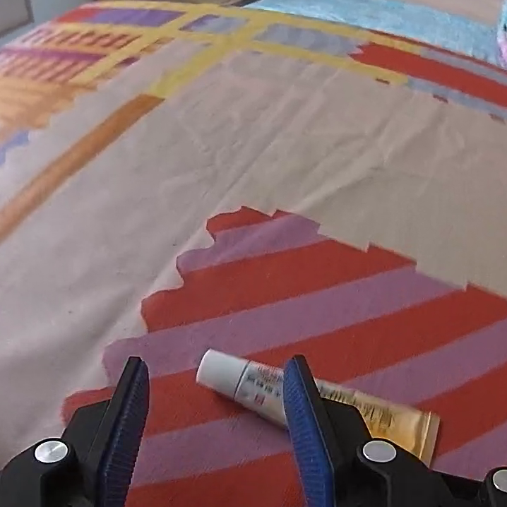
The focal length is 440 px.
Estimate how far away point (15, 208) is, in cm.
24.1
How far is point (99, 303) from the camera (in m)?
0.19
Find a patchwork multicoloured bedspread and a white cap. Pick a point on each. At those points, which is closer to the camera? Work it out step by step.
Patchwork multicoloured bedspread: pixel (175, 181), depth ≈ 24.5 cm
White cap: pixel (218, 372), depth ≈ 15.4 cm
Comparison: 15.4 < 24.5
Closer to the camera: white cap
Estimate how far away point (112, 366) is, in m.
0.17
